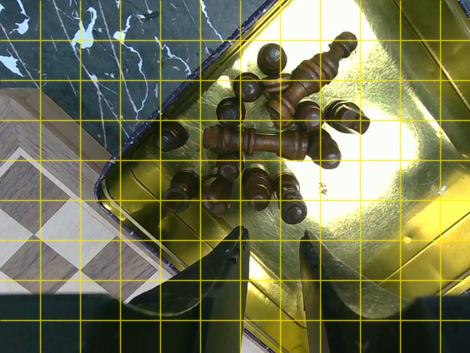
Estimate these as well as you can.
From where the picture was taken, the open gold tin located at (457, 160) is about 8.2 inches away.
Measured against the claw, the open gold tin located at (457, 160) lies right.
